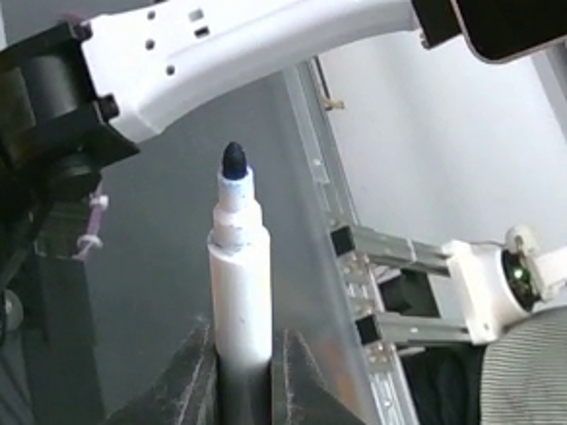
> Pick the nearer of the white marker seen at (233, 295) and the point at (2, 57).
the white marker seen at (233, 295)
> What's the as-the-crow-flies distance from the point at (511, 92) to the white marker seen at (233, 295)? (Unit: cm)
205.3 cm
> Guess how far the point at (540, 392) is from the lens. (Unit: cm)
99.5 cm
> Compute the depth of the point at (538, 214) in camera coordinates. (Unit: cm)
193.3 cm
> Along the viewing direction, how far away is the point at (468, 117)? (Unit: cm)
208.9 cm
